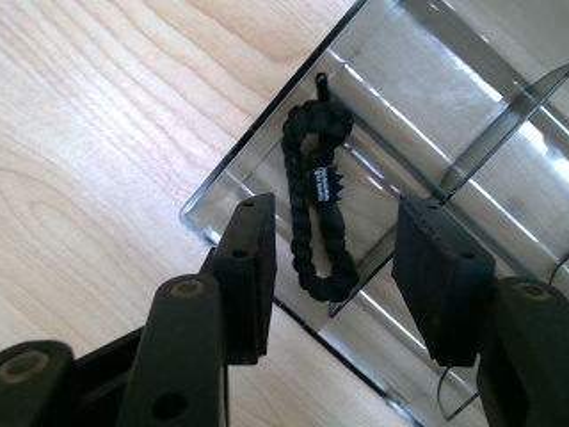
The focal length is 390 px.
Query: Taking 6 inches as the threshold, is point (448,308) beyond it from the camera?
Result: no
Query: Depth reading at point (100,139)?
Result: It's roughly 6.6 inches from the lens.
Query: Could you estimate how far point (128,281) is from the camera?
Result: Approximately 7.0 inches.
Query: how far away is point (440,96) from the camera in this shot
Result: It's roughly 5.8 inches from the lens.
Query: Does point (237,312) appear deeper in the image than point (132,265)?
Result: no
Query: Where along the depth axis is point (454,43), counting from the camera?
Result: Point (454,43) sits about 5.6 inches away.
